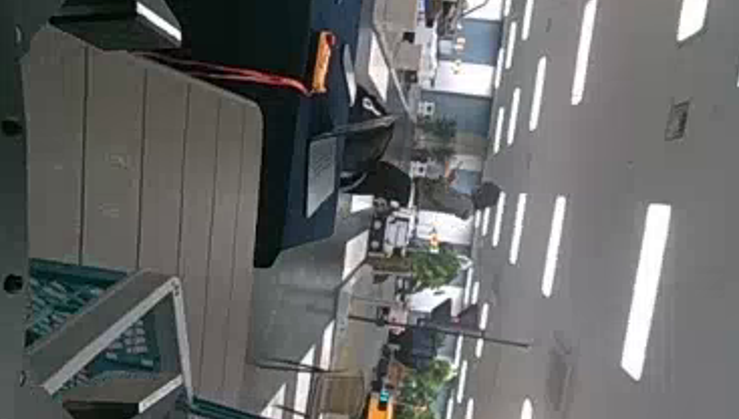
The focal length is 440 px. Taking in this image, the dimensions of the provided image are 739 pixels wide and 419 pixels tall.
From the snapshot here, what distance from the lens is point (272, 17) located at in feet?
3.68

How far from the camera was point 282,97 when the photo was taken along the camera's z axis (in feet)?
3.65

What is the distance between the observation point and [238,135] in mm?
761

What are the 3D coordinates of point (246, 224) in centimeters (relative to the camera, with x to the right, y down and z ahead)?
(-22.8, 2.8, 82.9)

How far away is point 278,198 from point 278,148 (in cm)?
12.8

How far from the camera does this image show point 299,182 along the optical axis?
1.18 meters

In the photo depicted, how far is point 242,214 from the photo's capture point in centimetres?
80.9

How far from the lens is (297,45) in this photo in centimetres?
111.4

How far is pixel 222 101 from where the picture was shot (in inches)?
27.99

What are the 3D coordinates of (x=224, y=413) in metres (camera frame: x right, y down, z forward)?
(-0.125, 0.178, 0.383)

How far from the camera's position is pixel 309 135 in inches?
47.43

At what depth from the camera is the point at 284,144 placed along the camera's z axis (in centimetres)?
111.8

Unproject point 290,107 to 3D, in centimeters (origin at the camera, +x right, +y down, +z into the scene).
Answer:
(-19.5, -25.5, 111.0)
